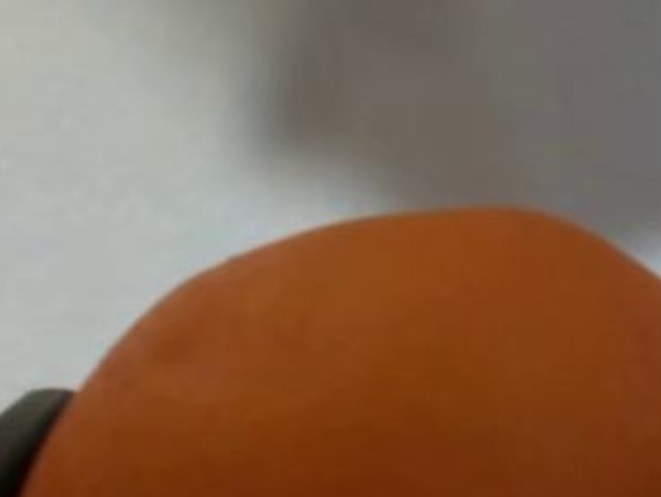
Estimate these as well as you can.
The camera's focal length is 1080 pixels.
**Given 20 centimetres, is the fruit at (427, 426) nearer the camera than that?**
yep

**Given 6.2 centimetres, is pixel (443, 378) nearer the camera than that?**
nope

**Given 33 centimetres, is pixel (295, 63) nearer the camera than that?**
yep

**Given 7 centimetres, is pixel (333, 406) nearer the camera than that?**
nope

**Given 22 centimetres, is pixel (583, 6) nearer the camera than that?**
yep

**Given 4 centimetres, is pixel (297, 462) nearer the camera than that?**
nope

